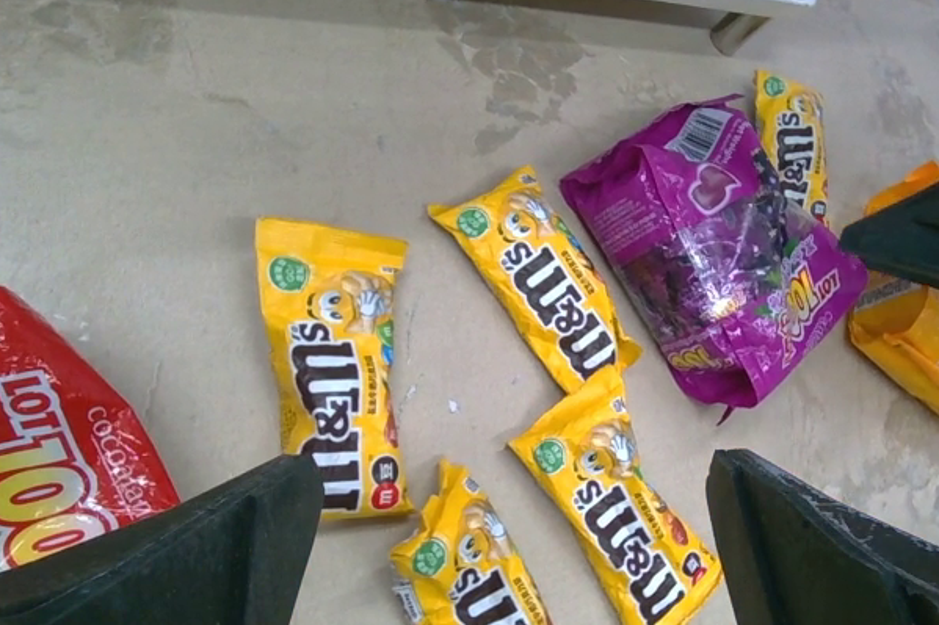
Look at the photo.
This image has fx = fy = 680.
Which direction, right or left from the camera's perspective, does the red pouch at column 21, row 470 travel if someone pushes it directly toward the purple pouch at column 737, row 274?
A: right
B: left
A: right

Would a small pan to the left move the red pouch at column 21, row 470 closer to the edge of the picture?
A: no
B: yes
A: no

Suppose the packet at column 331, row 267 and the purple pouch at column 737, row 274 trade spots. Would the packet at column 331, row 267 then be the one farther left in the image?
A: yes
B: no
B: no

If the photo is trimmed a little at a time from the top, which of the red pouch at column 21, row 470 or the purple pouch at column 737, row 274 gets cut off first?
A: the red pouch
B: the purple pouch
B: the purple pouch

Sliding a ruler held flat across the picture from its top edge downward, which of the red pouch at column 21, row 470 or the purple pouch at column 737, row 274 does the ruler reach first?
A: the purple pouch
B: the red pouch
A: the purple pouch

